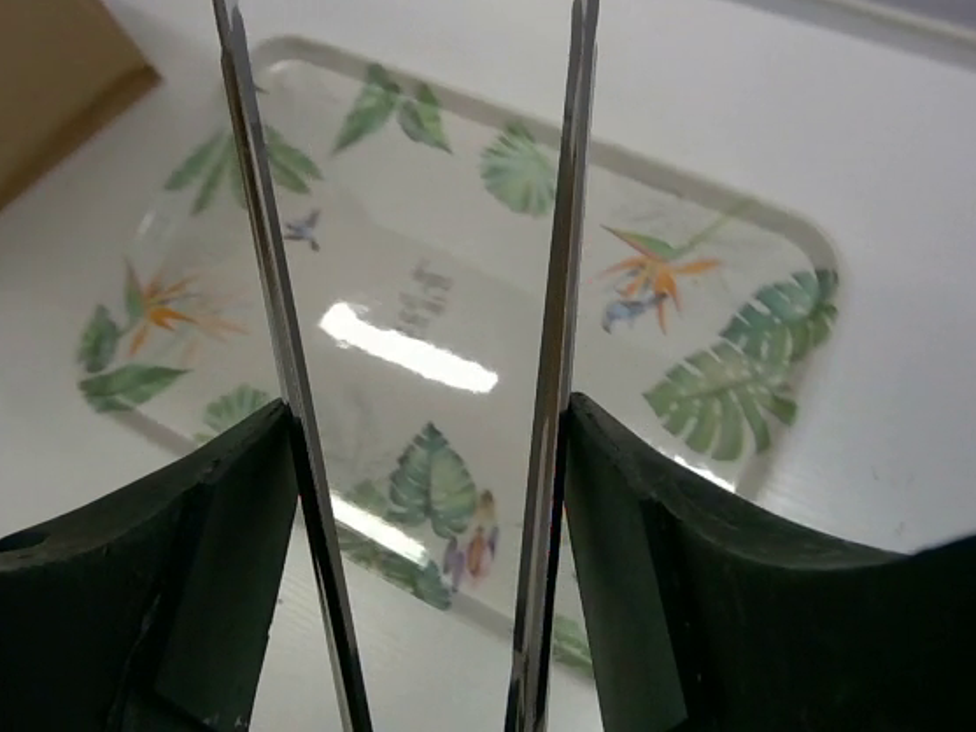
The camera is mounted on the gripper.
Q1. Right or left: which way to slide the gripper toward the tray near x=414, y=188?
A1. Left

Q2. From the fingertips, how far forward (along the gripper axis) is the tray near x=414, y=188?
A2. 29.9 cm

